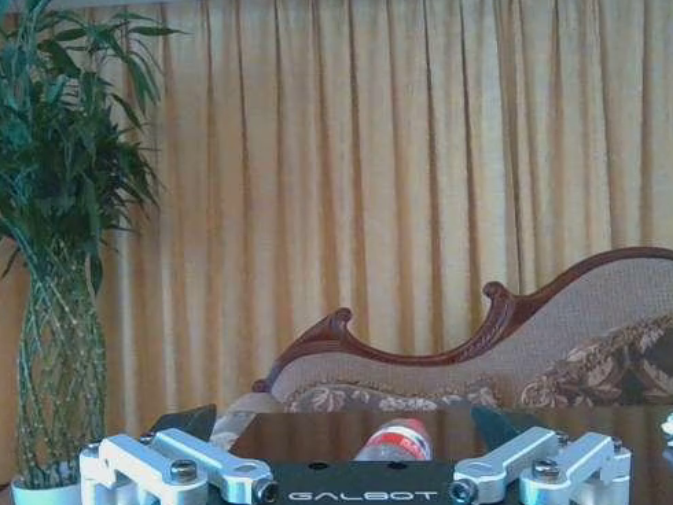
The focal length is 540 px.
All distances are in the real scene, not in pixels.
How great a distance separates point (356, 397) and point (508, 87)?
5.350ft

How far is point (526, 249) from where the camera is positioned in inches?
98.43

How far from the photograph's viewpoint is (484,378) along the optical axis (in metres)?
1.822

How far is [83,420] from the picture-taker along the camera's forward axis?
1.973 meters

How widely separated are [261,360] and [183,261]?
23.59 inches

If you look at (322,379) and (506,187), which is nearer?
(322,379)

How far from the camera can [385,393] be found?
1.760 meters

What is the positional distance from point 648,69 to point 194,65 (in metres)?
2.086

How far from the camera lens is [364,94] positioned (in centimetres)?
255.5

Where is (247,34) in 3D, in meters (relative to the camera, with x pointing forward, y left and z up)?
(2.590, 0.418, 1.018)

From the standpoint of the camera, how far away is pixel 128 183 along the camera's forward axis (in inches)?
86.00

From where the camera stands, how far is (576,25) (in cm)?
256.6

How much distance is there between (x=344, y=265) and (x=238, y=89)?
96.5 centimetres

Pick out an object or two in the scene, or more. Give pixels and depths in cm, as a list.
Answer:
- bottle (397, 439): 50.3 cm

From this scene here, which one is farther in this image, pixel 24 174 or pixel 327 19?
pixel 327 19

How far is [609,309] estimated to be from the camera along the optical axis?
188.1 centimetres

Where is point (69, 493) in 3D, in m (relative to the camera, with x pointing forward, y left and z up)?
(1.735, 0.903, -0.814)
